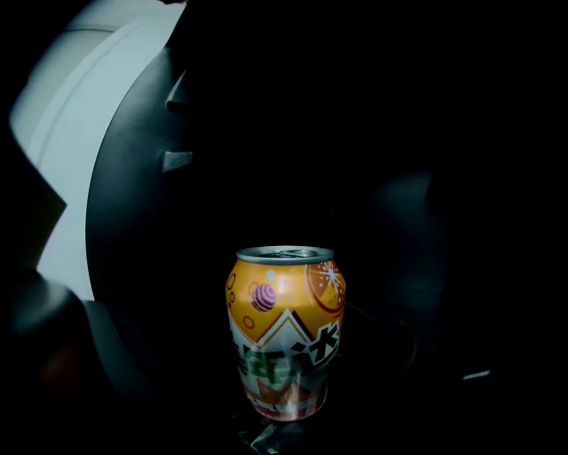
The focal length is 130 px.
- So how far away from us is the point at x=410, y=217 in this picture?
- About 16.0cm.
